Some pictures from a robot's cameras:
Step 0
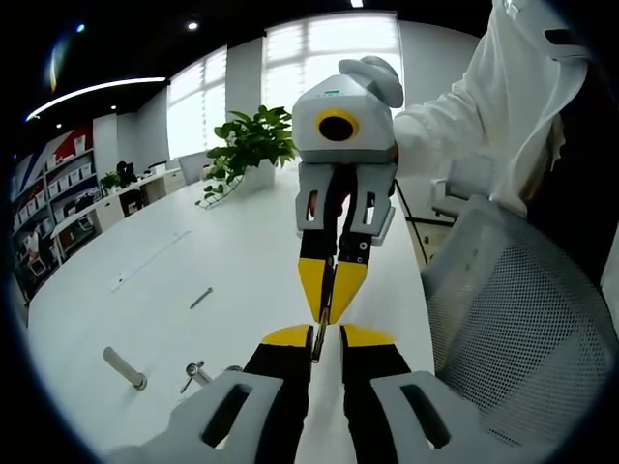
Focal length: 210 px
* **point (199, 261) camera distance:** 36 centimeters
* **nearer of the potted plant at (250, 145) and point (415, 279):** Point (415, 279)
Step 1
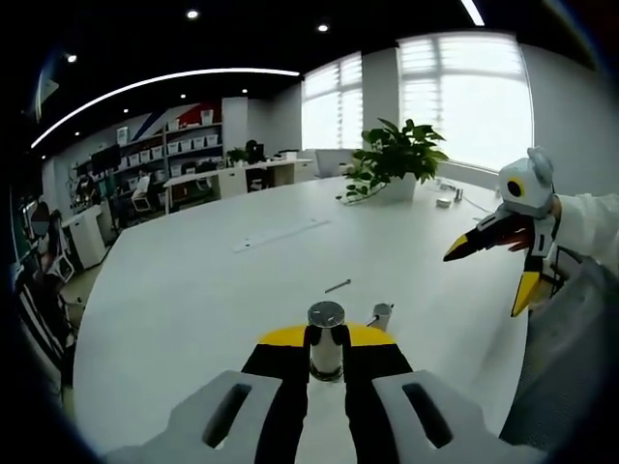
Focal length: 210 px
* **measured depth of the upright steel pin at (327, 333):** 10 centimeters
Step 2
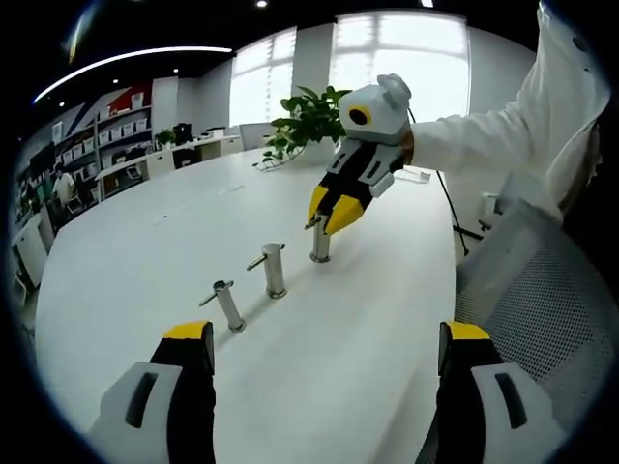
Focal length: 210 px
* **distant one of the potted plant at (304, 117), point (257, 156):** Point (257, 156)
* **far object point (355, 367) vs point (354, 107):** Point (354, 107)
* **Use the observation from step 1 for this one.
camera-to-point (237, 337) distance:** 23 centimeters
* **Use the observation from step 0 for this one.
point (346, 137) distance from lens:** 12 centimeters
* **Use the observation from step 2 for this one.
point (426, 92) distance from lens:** 168 centimeters
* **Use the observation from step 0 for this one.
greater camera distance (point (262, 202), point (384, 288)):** Point (262, 202)
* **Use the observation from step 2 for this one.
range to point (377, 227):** 40 centimeters
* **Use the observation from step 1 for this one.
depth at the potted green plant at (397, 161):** 75 centimeters
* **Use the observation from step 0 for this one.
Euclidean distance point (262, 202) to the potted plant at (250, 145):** 26 centimeters
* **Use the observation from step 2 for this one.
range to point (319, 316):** 21 centimeters
